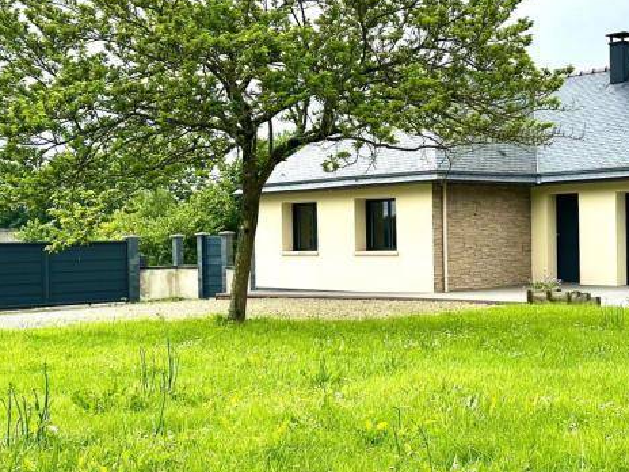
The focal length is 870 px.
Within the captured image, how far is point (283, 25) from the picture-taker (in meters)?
12.0

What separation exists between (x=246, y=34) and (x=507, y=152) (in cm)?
1364

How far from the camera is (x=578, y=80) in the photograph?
83.7 feet

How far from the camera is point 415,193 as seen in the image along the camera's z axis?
22.4m

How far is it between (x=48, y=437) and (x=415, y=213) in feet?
59.9

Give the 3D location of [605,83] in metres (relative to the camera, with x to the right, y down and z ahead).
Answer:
(8.45, -4.43, 24.66)

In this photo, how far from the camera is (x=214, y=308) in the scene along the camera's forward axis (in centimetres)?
1910

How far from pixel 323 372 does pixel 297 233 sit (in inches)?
796

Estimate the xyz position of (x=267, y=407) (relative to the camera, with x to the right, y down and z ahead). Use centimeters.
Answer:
(-29, 110, 560)

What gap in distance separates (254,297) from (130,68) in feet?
38.6

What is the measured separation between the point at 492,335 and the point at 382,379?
3.80 meters

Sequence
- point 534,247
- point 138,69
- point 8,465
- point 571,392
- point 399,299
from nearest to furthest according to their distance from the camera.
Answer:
point 8,465 < point 571,392 < point 138,69 < point 399,299 < point 534,247

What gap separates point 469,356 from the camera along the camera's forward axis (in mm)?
8158

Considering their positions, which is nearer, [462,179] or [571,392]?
[571,392]

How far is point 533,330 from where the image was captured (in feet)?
34.7

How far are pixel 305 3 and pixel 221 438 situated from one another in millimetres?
8800

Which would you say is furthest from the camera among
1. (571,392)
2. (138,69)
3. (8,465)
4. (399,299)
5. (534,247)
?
(534,247)

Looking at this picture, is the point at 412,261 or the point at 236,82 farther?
the point at 412,261

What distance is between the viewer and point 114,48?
39.2ft

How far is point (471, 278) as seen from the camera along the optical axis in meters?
22.5

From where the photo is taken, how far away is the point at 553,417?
192 inches

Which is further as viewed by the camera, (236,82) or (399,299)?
(399,299)

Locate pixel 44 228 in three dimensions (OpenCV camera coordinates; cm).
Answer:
(-363, -10, 1198)
